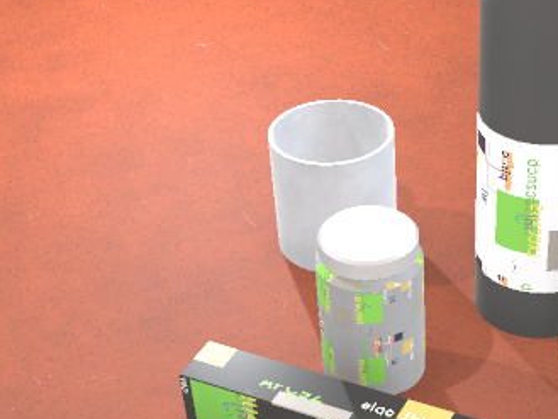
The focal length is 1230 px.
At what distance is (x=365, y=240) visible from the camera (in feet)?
2.473

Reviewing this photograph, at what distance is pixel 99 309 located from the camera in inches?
35.64

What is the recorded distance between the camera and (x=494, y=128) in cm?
76.7

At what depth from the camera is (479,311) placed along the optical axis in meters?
0.864

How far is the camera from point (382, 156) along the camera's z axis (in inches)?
34.65

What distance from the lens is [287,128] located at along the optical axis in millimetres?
934

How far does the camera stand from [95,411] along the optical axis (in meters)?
0.815

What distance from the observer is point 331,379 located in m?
0.756
